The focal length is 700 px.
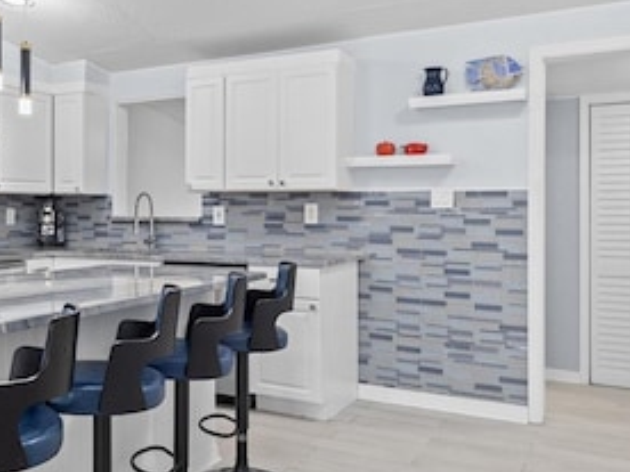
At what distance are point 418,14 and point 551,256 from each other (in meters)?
2.21

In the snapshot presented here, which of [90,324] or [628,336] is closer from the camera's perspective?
[90,324]

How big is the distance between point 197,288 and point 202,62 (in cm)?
275

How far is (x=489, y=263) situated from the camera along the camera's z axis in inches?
170

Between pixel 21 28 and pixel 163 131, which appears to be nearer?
pixel 21 28

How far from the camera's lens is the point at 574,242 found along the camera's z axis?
5413 millimetres

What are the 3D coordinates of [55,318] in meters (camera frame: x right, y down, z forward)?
(-0.60, 0.19, 1.54)

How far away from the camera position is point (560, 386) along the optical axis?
529 cm

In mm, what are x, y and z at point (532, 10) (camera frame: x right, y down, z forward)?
(1186, -1277, 4164)

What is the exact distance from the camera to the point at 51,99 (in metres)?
5.00

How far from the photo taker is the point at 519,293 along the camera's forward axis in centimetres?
427

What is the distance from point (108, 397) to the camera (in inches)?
73.3

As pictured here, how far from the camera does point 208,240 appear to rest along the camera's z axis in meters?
5.02

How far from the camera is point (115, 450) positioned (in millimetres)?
2489

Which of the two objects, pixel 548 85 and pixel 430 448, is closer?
pixel 430 448

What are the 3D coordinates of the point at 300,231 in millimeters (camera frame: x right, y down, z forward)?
(-127, -34, 4747)

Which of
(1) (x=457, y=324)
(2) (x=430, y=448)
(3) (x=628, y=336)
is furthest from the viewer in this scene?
(3) (x=628, y=336)

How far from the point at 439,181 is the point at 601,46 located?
110cm

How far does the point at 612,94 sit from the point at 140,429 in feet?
13.6

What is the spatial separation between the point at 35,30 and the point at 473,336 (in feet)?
11.3

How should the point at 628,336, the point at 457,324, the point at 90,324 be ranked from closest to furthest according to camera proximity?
the point at 90,324, the point at 457,324, the point at 628,336

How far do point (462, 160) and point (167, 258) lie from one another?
201cm

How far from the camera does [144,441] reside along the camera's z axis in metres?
2.67
